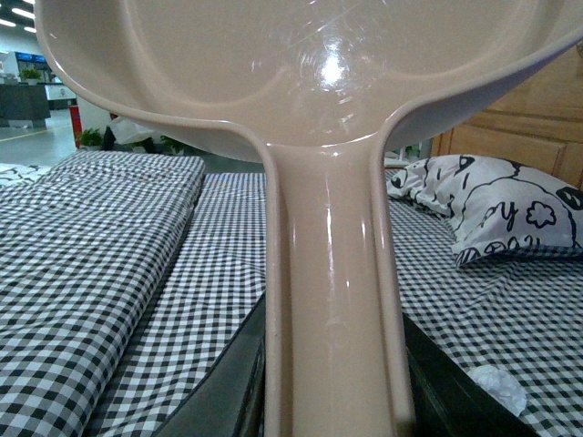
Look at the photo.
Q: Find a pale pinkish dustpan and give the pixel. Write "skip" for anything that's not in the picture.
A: (301,82)
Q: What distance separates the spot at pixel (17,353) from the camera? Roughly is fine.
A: approx. 43 cm
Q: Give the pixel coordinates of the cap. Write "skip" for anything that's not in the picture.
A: skip
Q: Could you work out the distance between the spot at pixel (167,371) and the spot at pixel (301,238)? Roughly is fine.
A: approx. 50 cm
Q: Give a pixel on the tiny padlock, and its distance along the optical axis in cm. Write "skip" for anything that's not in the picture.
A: skip
